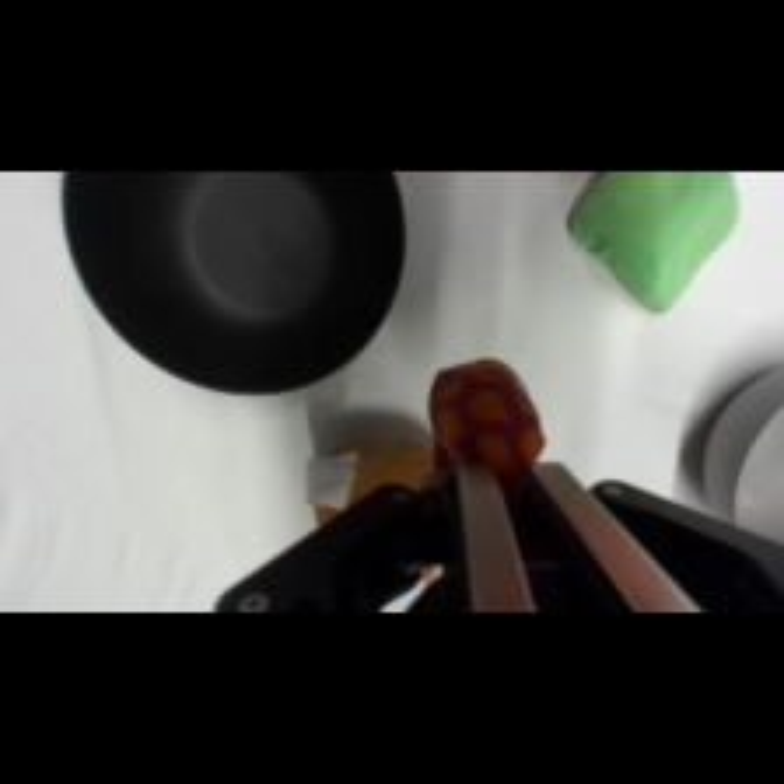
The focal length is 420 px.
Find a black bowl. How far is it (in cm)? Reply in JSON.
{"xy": [225, 281], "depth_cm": 28.7}
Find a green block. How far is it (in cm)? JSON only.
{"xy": [656, 229], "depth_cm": 26.4}
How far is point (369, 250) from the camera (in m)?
0.265
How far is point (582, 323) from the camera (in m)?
0.320
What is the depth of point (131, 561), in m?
0.342
